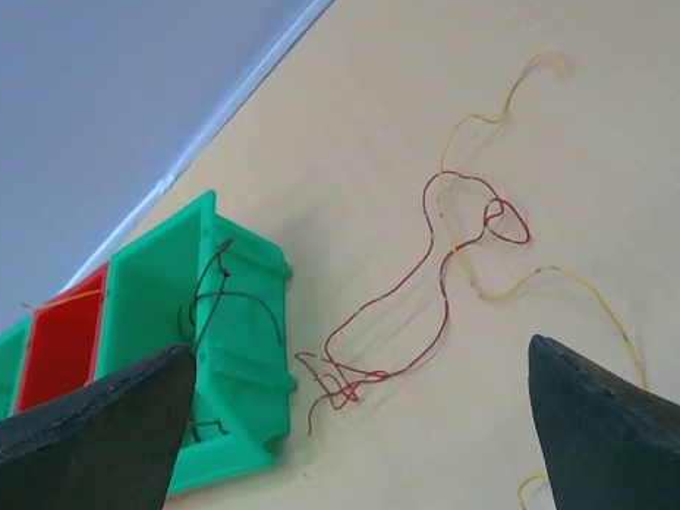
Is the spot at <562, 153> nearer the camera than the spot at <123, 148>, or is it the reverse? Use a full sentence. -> Between the spot at <562, 153> and the spot at <123, 148>, the lens is nearest to the spot at <562, 153>.
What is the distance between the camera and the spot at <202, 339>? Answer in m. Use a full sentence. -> The spot at <202, 339> sits 0.345 m from the camera.
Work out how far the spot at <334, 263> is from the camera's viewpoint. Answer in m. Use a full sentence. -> The picture puts the spot at <334, 263> at a depth of 0.414 m.
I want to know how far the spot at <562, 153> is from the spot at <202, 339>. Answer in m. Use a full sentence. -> Measured point to point, the spot at <562, 153> and the spot at <202, 339> are 0.234 m apart.
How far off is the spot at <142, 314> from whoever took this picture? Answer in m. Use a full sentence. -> The spot at <142, 314> has a depth from the camera of 0.450 m.
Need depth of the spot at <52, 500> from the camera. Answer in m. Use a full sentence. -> The picture puts the spot at <52, 500> at a depth of 0.087 m.
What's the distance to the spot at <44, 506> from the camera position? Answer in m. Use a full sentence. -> The camera sees the spot at <44, 506> at a depth of 0.085 m.
